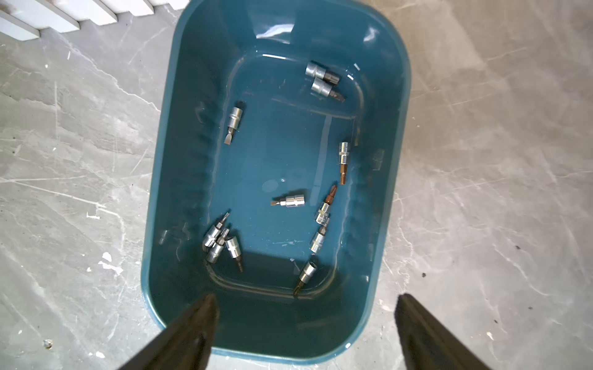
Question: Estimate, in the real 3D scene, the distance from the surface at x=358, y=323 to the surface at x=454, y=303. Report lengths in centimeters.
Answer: They're about 14.7 cm apart.

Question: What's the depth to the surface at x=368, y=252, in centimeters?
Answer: About 15.9 cm from the camera.

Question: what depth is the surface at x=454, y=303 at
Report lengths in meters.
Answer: It's about 0.225 m away.

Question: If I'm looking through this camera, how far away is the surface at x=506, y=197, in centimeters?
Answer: 22.2 cm.

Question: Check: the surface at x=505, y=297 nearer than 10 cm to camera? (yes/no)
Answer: No

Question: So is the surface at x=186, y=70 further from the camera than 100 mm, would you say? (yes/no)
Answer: Yes

